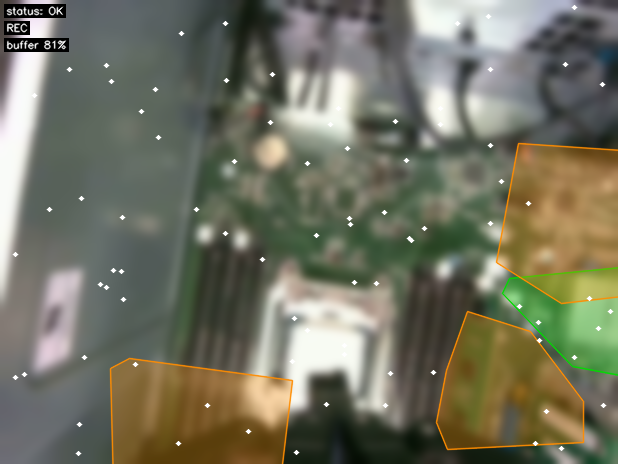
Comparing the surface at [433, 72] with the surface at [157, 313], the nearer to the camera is the surface at [157, 313].
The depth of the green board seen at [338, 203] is 0.231 meters.
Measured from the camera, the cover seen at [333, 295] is 0.223 meters away.
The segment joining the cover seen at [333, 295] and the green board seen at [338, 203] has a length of 0.055 meters.
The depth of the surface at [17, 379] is 0.105 meters.
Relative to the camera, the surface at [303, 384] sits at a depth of 0.219 meters.
